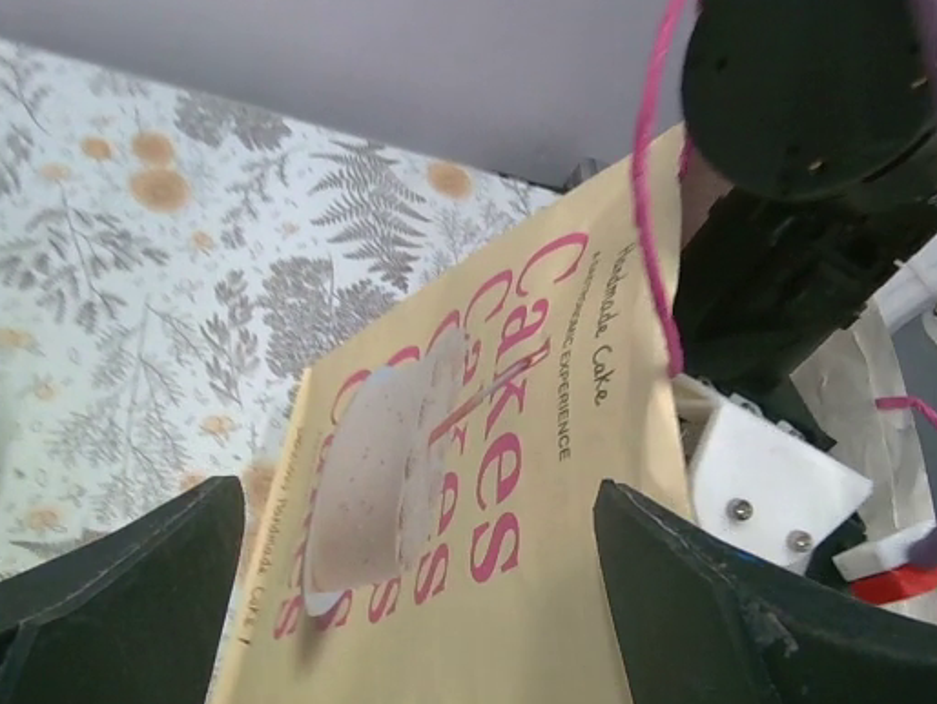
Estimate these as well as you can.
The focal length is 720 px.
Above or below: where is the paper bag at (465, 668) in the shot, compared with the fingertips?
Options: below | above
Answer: below
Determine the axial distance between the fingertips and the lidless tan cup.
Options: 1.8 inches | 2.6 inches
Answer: 2.6 inches
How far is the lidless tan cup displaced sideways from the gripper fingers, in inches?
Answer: 0.8 inches left
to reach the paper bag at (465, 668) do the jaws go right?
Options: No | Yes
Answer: Yes
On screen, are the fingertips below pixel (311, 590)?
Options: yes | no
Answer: no
